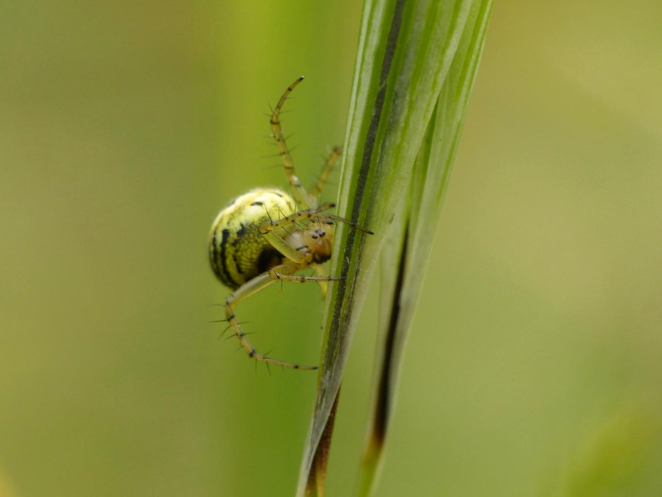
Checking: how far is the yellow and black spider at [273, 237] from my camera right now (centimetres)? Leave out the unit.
3.8
